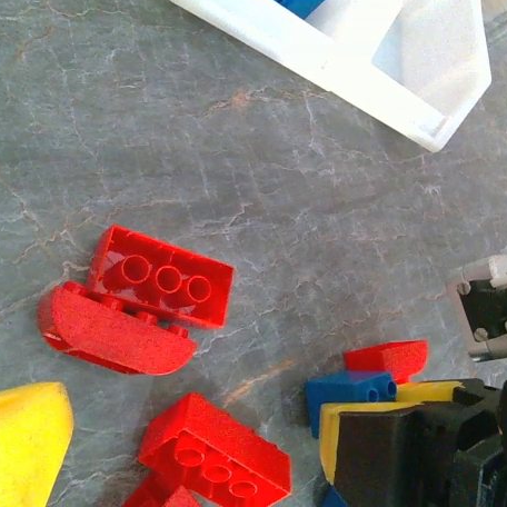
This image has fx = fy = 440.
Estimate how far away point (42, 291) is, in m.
0.189
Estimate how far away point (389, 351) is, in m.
0.265
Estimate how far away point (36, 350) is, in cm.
18.3
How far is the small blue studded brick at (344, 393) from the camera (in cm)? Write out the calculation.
Physical size ≈ 5.1 cm
Endpoints: (309, 411), (387, 373)
Size in pixels = √((387 − 309)² + (411 − 373)²) = 87 px
Depth = focal length × physical size ÷ size in pixels = 440 × 5.1 ÷ 87 = 25.8 cm
